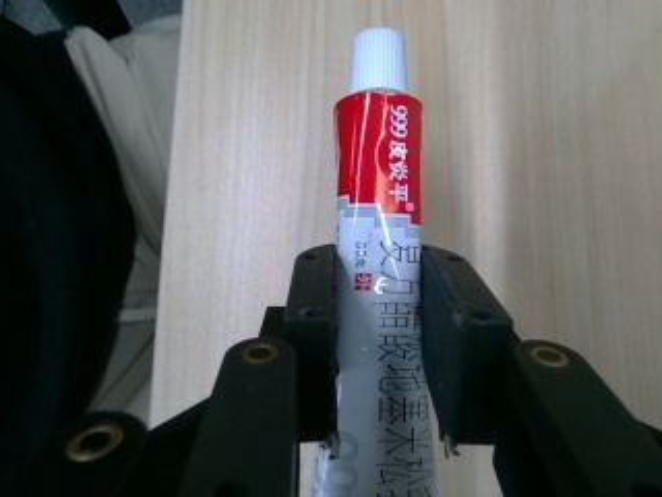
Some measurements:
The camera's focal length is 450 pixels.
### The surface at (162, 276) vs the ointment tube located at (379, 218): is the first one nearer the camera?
no

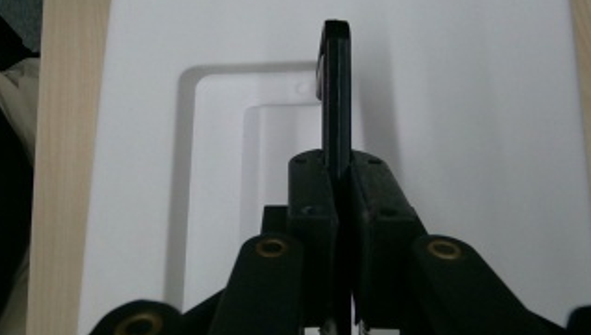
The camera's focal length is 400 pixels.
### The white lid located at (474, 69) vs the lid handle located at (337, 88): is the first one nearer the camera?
no

